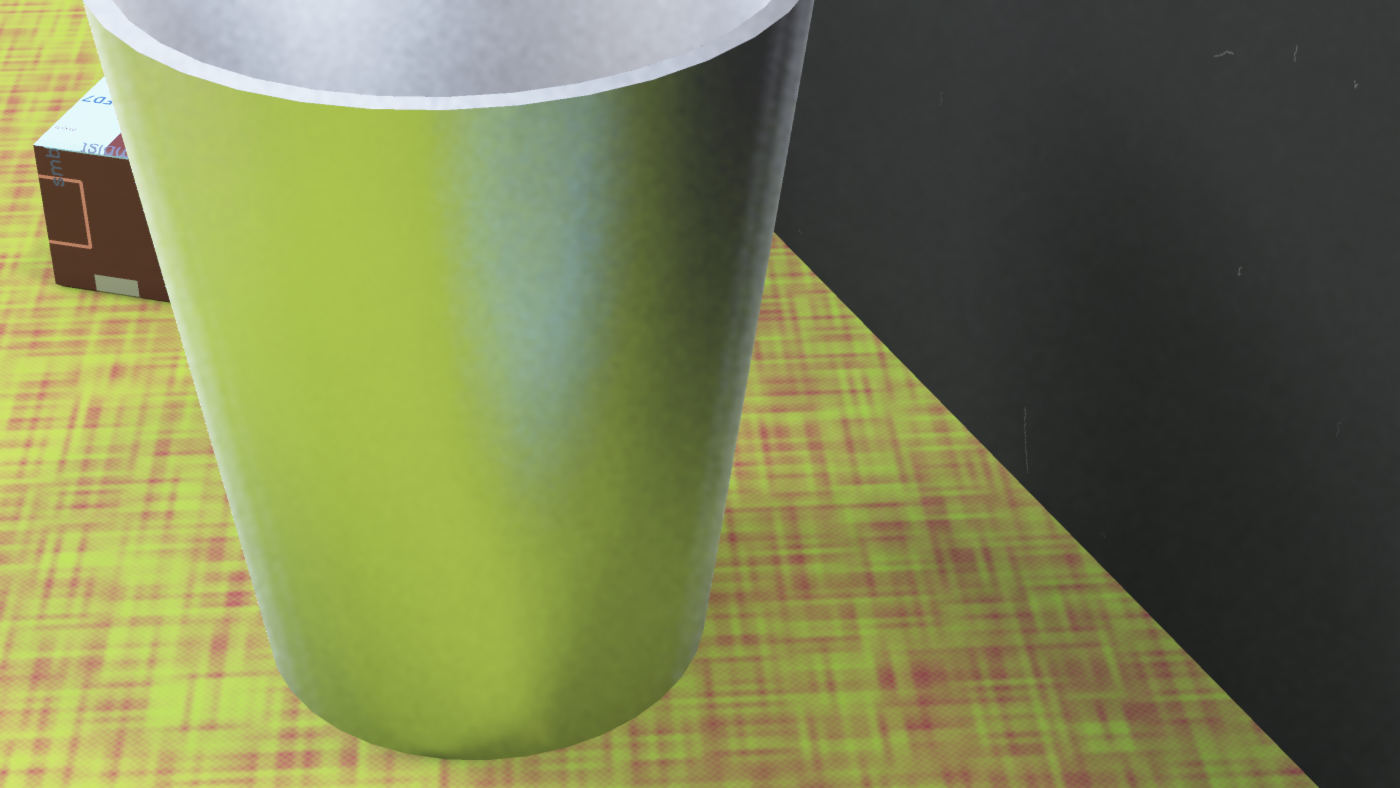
Say which is nearer to the lens: the spot at pixel [920, 310] or the spot at pixel [644, 363].
Answer: The spot at pixel [644, 363].
Say which is nearer to the lens: the spot at pixel [1087, 518] or the spot at pixel [483, 424].
Answer: The spot at pixel [483, 424].
If I'm looking through this camera, how far away is the spot at pixel [452, 734]?
Answer: ~12.7 inches.
What distance is the spot at pixel [1378, 245] from the camera at?
Answer: ~11.2 inches.
Checking: how far is the spot at pixel [1145, 103] from my camera right now?
Answer: ~12.7 inches.
How far is the spot at pixel [1145, 103] from the spot at pixel [1378, 245]?
Answer: ~1.9 inches.
